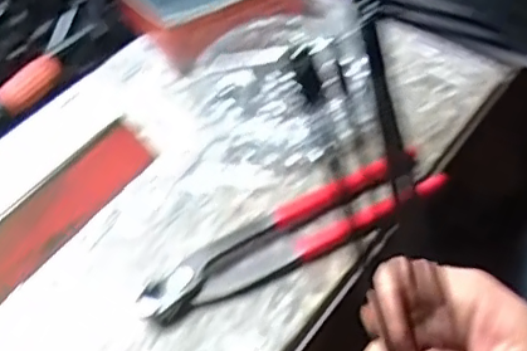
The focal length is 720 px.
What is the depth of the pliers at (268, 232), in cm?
43.8
